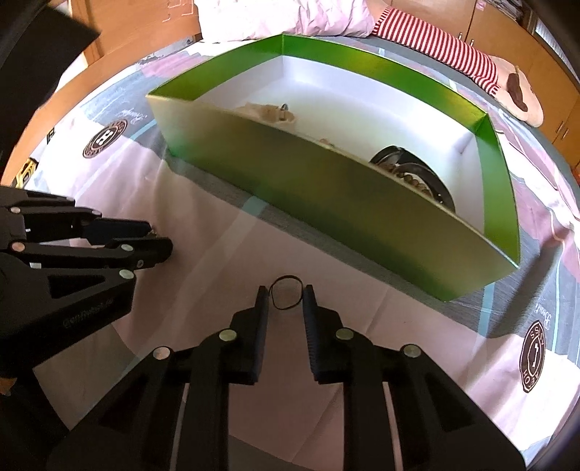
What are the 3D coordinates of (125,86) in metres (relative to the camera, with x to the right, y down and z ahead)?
(-0.343, -0.319, 0.298)

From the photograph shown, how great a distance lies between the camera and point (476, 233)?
72 mm

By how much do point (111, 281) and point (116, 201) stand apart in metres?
0.14

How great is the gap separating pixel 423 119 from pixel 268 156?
21.6 centimetres

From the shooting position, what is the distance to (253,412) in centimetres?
9.9

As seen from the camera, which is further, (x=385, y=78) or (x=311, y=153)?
(x=385, y=78)

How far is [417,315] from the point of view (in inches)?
4.88

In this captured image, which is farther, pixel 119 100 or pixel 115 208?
pixel 119 100

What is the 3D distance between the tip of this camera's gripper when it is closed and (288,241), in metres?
0.04

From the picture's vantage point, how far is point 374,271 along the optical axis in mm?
139

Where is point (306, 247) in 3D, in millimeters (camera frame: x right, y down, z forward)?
(13, 8, 146)

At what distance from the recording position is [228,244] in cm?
14.7

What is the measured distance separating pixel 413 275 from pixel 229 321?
0.12 metres

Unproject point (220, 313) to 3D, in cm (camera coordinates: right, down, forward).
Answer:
(-4.0, 4.7, 12.6)

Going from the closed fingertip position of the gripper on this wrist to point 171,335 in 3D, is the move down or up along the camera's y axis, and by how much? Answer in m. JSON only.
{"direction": "down", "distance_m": 0.027}

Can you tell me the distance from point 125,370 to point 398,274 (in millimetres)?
200

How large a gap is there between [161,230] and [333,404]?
167 mm

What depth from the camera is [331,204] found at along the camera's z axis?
121 millimetres

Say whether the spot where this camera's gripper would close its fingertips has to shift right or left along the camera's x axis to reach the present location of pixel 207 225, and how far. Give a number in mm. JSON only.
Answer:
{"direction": "left", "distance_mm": 57}

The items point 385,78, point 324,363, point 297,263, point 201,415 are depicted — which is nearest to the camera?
point 201,415

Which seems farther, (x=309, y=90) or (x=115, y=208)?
(x=309, y=90)

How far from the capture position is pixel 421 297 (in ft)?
0.42

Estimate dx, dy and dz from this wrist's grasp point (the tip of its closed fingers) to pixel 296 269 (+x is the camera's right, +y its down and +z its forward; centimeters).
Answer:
(0.6, -1.5, 1.0)

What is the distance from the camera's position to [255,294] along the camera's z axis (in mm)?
132

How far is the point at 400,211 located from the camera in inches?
3.71

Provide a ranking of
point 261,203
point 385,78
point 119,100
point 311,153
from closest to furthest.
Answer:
1. point 311,153
2. point 261,203
3. point 385,78
4. point 119,100

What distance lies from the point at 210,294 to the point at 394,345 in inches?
4.74
